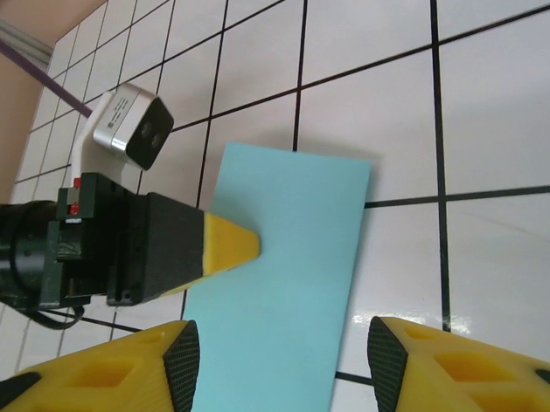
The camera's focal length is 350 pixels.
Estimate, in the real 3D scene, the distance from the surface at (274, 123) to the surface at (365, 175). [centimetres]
Approximately 9.8 cm
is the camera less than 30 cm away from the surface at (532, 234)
Yes
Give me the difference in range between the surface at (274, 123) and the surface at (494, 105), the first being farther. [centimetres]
Approximately 9.3 cm
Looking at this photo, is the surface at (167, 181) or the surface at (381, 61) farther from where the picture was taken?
The surface at (167, 181)
